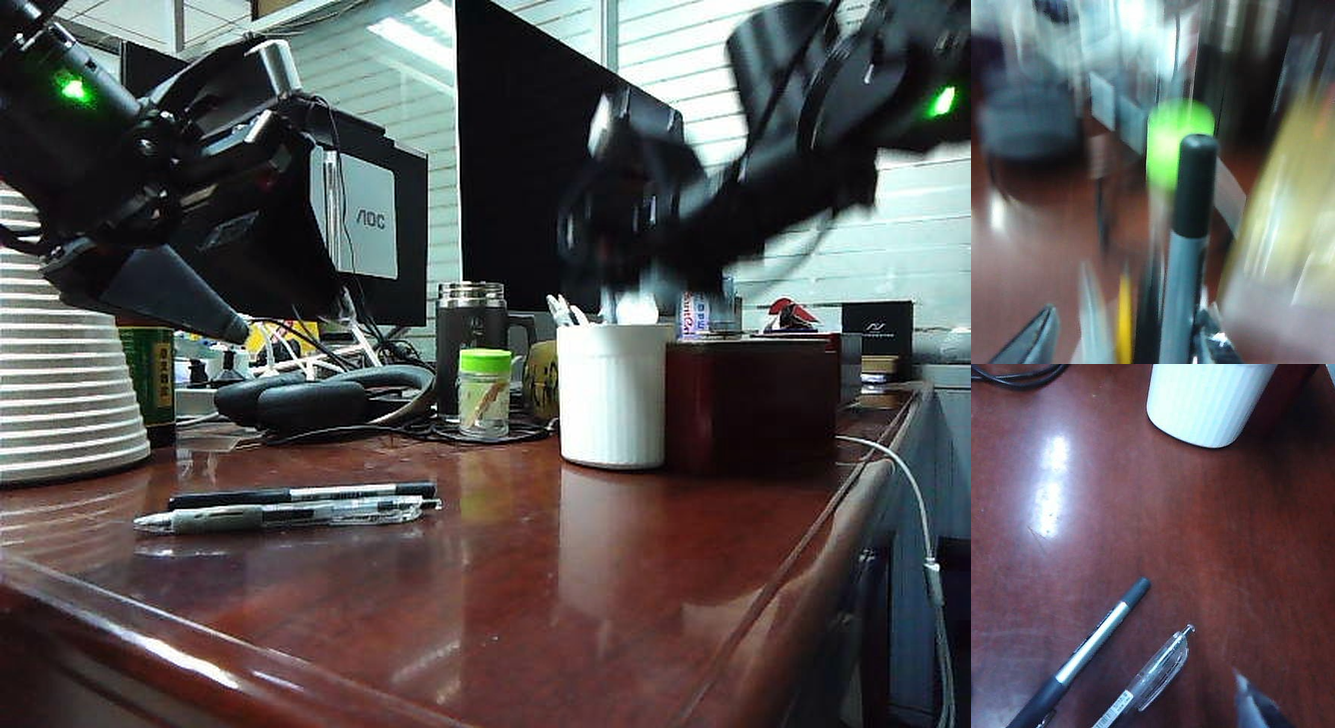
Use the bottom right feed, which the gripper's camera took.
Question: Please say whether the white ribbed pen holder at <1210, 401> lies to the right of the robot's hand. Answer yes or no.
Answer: yes

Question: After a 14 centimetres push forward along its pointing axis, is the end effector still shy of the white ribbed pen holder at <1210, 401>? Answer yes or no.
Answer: yes

